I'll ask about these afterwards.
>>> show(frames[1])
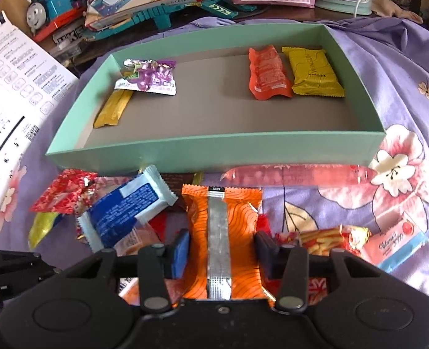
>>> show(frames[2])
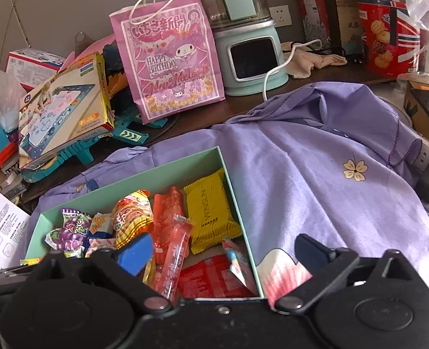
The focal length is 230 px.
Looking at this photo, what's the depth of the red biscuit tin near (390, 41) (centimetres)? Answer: 38 cm.
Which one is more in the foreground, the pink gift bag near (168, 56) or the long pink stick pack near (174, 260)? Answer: The long pink stick pack.
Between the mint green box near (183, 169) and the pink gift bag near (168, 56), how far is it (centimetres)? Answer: 25 cm.
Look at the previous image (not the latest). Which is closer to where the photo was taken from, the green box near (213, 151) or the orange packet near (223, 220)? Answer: The orange packet.
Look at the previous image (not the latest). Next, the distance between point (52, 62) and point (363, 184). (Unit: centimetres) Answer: 82 cm.
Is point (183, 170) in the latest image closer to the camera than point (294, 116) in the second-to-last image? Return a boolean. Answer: False
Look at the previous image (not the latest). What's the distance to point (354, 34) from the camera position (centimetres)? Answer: 36 cm.
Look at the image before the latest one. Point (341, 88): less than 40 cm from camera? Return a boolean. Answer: True
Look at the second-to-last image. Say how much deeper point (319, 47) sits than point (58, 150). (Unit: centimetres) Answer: 5 cm.
